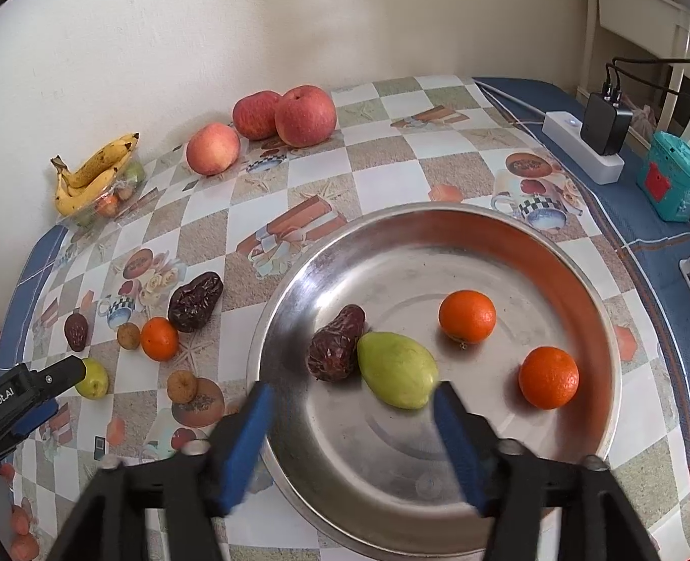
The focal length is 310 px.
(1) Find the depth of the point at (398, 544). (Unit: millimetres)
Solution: approx. 114 millimetres
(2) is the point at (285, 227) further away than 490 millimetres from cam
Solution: no
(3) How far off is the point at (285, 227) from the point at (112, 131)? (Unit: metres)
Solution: approx. 0.468 metres
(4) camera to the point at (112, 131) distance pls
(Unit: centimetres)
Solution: approx. 40.9 centimetres
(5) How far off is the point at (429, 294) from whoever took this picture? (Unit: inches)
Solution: approx. 8.7 inches
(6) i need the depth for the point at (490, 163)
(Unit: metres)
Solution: approx. 0.272 metres
